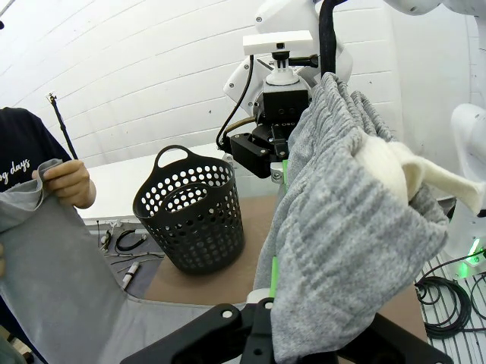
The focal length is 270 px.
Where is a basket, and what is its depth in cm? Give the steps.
Pixel: (196, 234)
Opposite edges: (137, 217), (238, 201)
Apparent size = √((238 − 137)² + (217 − 201)²) = 102 px
True size ≈ 20.4 cm
Distance from the camera = focal length × true size / apparent size = 270 × 20.4 / 102 = 54.0 cm
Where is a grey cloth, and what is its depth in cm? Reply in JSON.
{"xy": [372, 246], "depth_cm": 6.7}
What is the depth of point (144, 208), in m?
0.583
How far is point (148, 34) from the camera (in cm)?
153.5
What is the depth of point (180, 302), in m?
0.550
